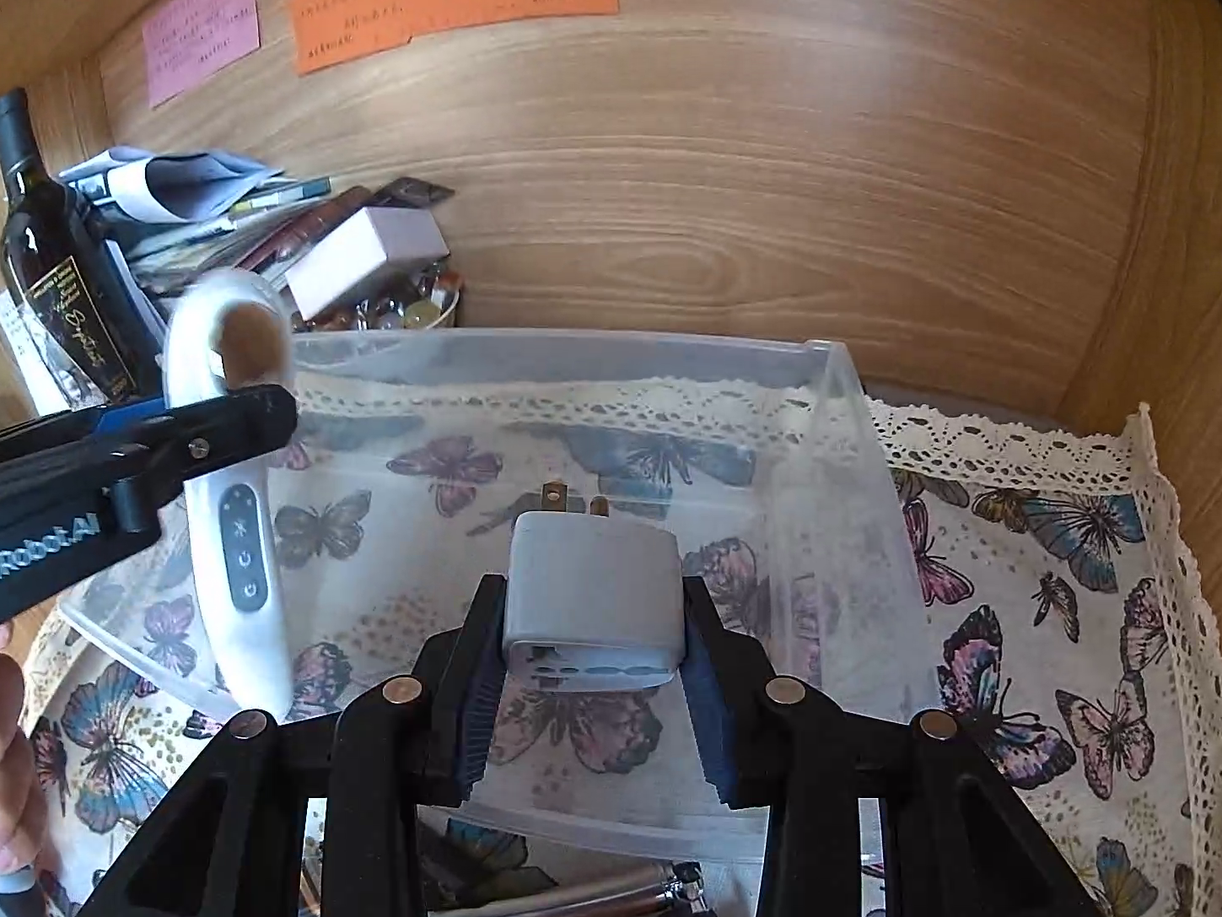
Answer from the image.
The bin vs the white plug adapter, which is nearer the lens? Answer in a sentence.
Out of the bin and the white plug adapter, closest to the camera is the white plug adapter.
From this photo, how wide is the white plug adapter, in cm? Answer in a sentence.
Measured across, the white plug adapter comes to 3.5 cm.
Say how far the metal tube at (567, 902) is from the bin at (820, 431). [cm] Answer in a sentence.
The Euclidean distance from the metal tube to the bin measures 18.4 cm.
